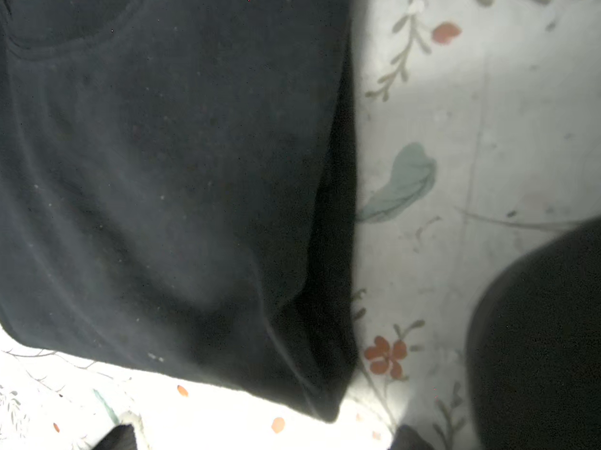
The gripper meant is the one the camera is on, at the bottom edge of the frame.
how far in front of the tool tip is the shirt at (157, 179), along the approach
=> 4.3 centimetres
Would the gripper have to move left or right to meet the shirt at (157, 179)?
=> left
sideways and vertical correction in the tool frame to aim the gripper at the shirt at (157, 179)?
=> left by 3.3 centimetres, up by 6.2 centimetres
